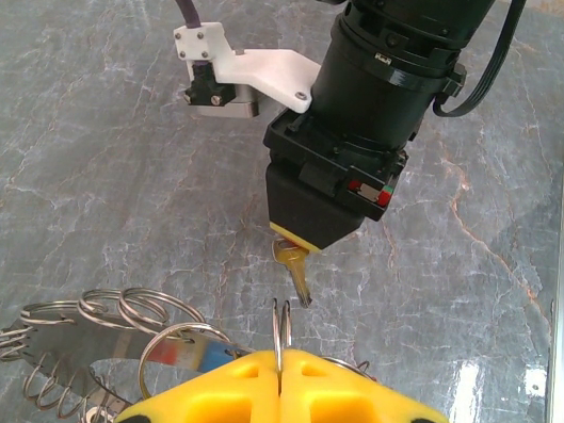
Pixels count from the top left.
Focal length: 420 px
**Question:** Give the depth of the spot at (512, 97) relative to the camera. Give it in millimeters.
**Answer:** 415 millimeters

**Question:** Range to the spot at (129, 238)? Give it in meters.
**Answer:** 0.28 meters

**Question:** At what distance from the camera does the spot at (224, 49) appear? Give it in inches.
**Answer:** 9 inches

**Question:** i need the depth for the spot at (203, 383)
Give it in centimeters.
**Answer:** 7 centimeters

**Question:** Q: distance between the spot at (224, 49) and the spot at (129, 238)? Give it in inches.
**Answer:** 6 inches

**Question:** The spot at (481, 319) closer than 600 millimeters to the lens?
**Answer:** Yes

